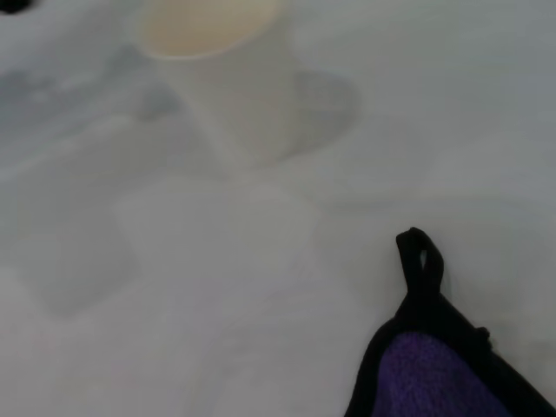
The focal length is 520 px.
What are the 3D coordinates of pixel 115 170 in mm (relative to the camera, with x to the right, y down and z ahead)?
(-111, -26, 349)

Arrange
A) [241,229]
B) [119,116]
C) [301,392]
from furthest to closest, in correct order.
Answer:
[119,116]
[241,229]
[301,392]

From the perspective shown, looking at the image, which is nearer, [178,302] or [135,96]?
[178,302]

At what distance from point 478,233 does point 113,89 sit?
0.285 metres

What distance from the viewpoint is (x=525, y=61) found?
0.321m

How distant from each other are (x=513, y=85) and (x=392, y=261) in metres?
0.136

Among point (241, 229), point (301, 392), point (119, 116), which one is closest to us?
point (301, 392)

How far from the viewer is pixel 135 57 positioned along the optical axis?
42.1 cm

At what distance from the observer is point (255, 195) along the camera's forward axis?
308mm

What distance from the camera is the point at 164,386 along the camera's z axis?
0.841 feet

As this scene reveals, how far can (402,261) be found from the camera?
25.8 centimetres

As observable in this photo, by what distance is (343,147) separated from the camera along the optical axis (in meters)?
0.313

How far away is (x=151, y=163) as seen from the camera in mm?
345

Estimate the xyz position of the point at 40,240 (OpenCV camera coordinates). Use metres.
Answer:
(-0.150, 0.019, 0.328)

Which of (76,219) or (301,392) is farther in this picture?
(76,219)

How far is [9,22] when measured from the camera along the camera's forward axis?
49.9 cm

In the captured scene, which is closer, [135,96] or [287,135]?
[287,135]

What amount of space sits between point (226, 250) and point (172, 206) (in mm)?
52

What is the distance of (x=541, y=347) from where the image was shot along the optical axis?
22.5 centimetres

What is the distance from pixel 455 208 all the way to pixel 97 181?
0.224 m

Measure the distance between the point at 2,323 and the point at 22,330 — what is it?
15 mm

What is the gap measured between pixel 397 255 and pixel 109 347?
0.510 ft

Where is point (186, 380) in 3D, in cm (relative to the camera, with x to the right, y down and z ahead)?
(-4.7, 8.3, 25.5)
